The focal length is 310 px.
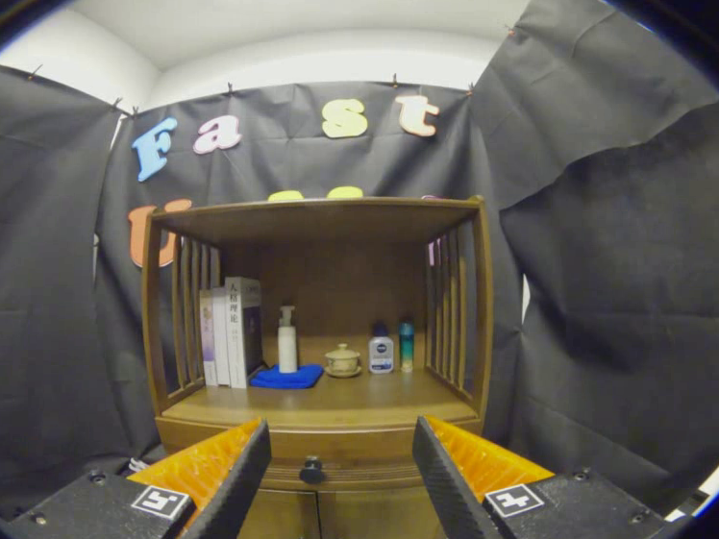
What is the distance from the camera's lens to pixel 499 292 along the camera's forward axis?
3.386 ft

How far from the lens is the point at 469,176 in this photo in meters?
1.187

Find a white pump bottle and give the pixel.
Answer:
(287, 340)

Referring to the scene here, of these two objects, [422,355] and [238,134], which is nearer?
[422,355]

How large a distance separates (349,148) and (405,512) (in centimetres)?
130.5

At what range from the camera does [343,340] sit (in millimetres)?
750

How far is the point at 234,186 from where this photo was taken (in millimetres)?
1096

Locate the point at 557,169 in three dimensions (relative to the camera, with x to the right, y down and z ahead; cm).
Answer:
(62.1, -37.9, 77.2)

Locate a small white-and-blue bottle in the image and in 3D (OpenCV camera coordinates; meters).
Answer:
(381,351), at (0.053, 0.222, 0.716)

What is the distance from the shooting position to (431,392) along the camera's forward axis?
556mm

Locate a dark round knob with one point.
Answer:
(311, 470)

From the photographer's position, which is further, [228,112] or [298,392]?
[228,112]

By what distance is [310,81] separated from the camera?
1.254 metres

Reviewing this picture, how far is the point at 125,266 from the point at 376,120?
123.3 centimetres

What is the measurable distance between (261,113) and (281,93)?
0.170 metres

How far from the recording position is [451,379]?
55.7cm

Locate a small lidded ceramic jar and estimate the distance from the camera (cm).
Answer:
(343, 359), 67.1 cm

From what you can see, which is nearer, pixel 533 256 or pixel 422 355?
pixel 422 355

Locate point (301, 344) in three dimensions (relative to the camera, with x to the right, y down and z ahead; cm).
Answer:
(-14.5, 21.4, 74.5)

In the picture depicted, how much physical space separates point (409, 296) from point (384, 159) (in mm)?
688

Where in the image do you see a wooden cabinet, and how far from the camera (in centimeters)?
(316, 527), 33.2 centimeters

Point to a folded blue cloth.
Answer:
(287, 378)

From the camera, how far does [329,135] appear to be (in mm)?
1166
